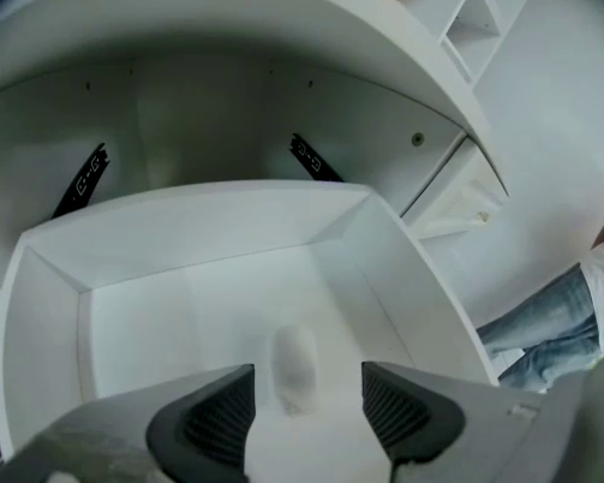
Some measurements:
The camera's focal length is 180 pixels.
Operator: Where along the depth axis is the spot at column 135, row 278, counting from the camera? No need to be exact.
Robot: Roughly 0.12 metres.
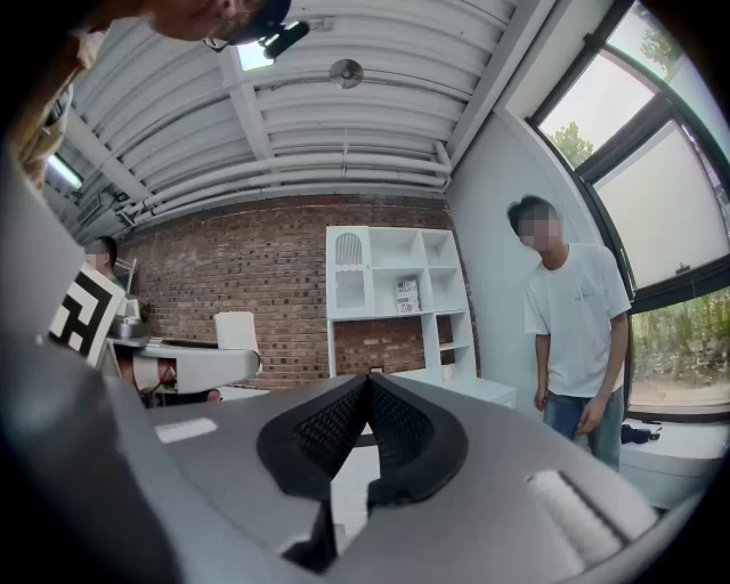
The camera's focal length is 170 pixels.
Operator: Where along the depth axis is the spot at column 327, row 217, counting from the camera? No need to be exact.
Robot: Roughly 1.53 metres.
